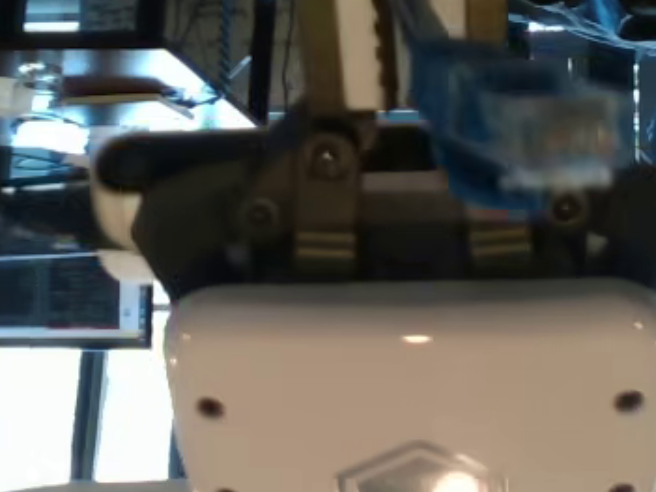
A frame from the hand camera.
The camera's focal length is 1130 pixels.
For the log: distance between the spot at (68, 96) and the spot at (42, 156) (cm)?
I'd say 41.4 cm.
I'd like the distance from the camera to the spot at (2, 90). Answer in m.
Close to 1.960 m.
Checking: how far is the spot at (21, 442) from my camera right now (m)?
The depth is 2.454 m.
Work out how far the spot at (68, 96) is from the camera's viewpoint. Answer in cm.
Approximately 195.0 cm.
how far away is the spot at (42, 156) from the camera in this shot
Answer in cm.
I'd estimate 233.4 cm.
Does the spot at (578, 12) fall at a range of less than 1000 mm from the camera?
no
